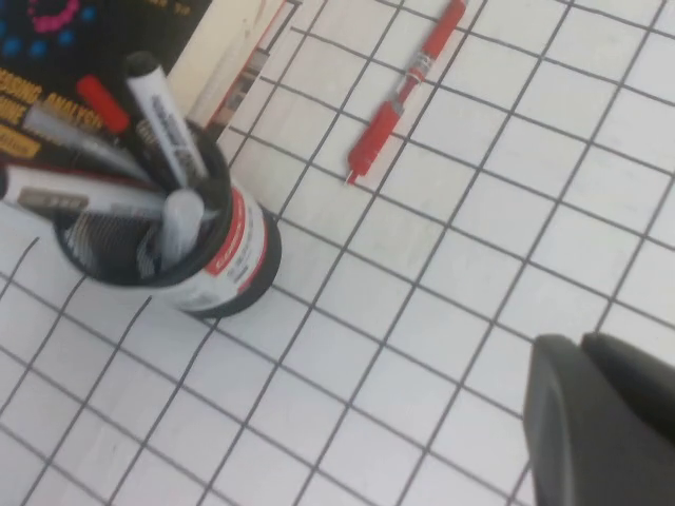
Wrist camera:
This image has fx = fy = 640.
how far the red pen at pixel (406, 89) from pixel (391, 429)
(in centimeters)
That's roughly 20.5 cm.
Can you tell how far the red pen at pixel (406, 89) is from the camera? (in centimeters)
Depth: 39.6 cm.
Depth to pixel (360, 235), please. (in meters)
The depth is 0.379 m.
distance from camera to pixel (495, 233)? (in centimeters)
Close to 36.2 cm.
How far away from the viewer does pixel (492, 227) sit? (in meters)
0.363 m.
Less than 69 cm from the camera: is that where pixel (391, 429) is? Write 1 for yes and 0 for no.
1
